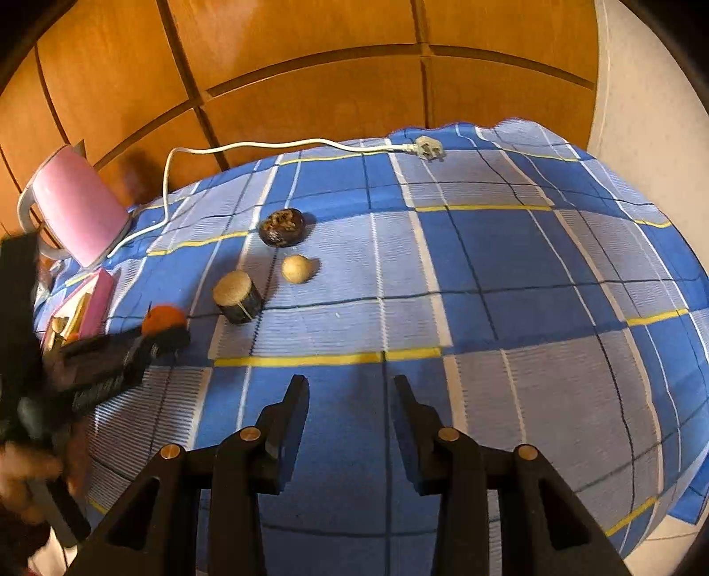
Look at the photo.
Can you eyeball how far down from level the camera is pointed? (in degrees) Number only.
50
